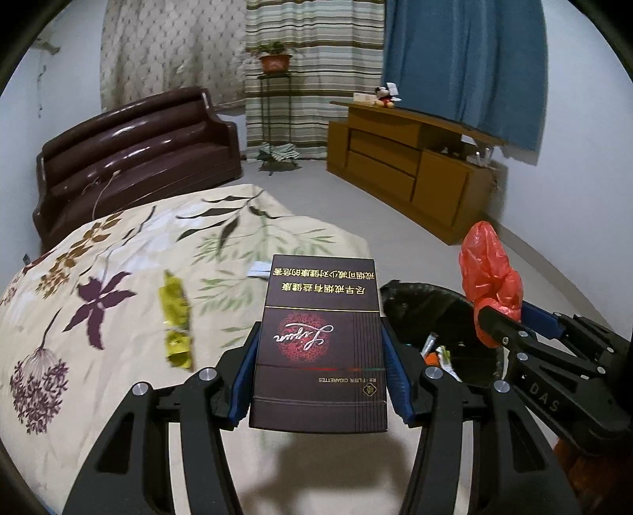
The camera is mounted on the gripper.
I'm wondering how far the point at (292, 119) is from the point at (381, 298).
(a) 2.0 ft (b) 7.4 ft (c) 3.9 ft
(b) 7.4 ft
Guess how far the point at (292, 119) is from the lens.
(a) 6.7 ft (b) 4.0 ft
(a) 6.7 ft
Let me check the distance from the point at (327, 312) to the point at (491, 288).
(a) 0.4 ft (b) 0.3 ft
(a) 0.4 ft
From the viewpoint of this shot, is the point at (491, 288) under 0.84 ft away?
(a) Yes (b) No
(a) Yes
